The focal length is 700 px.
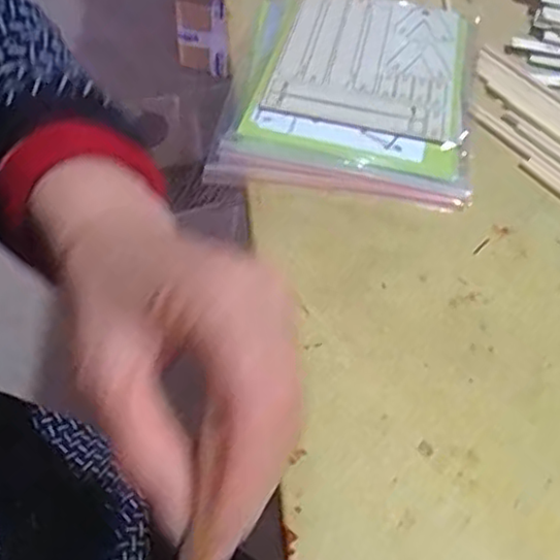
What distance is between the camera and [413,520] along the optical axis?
29.5 cm

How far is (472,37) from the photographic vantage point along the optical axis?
550mm

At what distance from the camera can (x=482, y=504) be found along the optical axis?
30.3cm

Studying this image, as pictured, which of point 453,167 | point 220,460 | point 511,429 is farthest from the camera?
point 453,167

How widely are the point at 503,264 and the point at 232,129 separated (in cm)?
18.9

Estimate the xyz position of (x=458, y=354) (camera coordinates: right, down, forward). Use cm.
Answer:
(9.1, 3.8, 35.4)

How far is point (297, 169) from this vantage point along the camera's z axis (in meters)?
0.434

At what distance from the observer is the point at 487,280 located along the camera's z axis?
391 mm

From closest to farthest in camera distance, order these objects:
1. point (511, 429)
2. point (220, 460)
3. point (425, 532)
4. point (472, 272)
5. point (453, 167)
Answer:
point (220, 460)
point (425, 532)
point (511, 429)
point (472, 272)
point (453, 167)

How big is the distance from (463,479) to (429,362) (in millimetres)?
62

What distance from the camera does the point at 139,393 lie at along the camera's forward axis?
22.7 centimetres

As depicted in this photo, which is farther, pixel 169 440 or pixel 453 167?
pixel 453 167

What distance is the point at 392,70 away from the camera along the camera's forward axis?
0.510 metres

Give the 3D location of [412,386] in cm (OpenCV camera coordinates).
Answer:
(6.4, 5.2, 34.0)

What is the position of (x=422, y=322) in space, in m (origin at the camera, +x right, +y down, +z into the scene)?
(0.075, 0.022, 0.366)

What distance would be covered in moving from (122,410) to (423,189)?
0.266m

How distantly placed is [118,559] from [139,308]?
24.7cm

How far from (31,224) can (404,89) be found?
0.981ft

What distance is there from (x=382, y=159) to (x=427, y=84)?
8.9 centimetres

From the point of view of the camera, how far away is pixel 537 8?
588 mm

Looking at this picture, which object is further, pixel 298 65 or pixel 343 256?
pixel 298 65

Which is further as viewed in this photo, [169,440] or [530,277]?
[530,277]

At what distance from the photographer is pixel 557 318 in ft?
1.230
